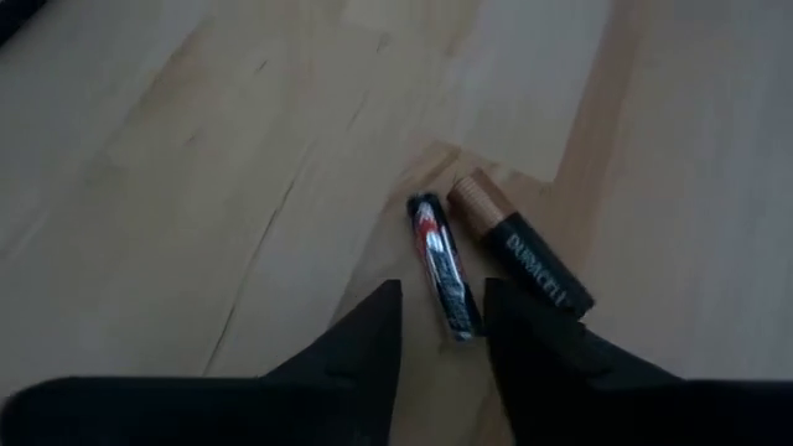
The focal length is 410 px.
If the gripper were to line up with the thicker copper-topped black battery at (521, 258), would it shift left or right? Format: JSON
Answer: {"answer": "right"}
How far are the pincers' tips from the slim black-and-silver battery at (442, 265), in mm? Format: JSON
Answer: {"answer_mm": 8}
